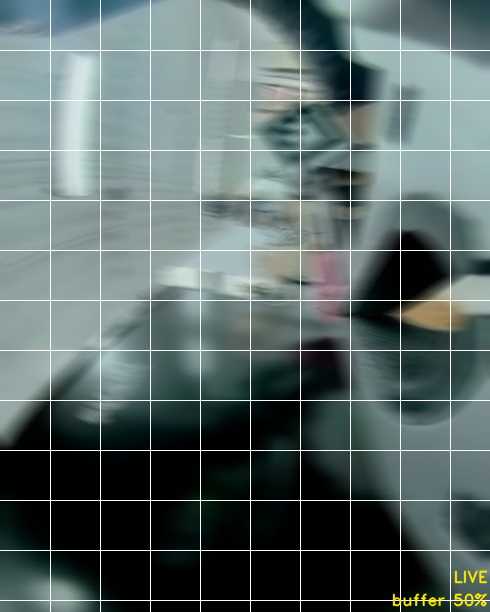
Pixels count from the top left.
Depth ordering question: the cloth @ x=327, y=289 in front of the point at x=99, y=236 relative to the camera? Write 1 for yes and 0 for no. 1
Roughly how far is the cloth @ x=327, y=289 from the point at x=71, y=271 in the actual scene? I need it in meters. 2.31 m
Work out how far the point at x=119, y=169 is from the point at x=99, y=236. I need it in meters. 0.79 m
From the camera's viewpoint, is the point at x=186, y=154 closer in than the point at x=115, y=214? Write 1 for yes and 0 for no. 0
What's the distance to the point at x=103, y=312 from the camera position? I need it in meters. 1.82 m
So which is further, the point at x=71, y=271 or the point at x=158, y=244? the point at x=158, y=244
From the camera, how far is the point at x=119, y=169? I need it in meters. 1.72 m
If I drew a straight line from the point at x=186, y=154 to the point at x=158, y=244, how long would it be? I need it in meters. 1.93 m
